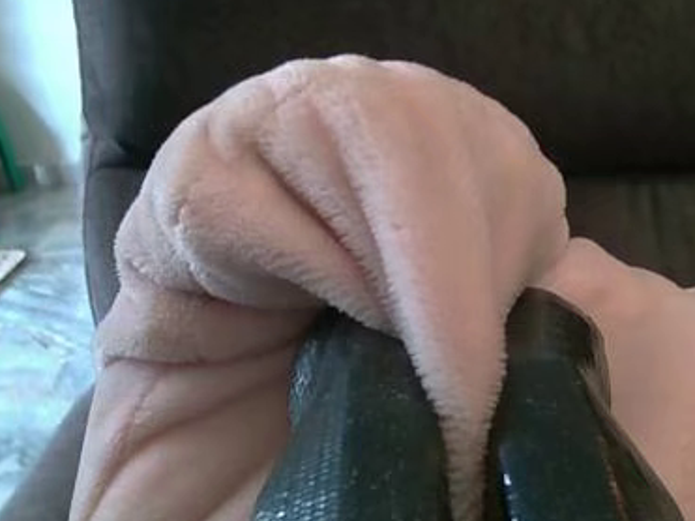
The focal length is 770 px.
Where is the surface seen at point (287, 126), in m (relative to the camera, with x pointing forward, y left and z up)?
(0.079, 0.006, 0.014)

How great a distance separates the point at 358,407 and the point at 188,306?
0.128 ft

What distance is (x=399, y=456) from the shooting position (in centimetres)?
5.9

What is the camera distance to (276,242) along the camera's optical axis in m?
0.079

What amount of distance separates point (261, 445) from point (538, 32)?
0.449 metres

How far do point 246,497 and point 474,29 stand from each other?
44.2 cm

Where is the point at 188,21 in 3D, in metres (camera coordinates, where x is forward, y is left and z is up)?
(0.504, 0.105, 0.159)

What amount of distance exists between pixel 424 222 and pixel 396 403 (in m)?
0.018

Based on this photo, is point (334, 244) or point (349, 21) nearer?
point (334, 244)

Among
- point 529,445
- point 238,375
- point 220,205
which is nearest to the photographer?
point 529,445

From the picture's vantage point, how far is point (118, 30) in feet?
1.705

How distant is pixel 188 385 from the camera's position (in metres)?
0.101

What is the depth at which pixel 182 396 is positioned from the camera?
0.330ft

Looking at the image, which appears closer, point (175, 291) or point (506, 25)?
point (175, 291)

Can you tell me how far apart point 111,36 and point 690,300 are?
0.486m

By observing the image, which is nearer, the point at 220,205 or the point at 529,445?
the point at 529,445

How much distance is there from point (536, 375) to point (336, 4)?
0.462 metres

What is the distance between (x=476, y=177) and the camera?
0.079 metres

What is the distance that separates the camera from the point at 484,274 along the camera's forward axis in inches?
2.81

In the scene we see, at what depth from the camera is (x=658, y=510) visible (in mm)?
57

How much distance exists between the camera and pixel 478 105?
3.45 inches

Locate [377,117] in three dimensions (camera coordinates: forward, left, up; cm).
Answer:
(7.7, -0.3, 1.5)

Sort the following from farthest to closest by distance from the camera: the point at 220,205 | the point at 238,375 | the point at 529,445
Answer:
the point at 238,375
the point at 220,205
the point at 529,445
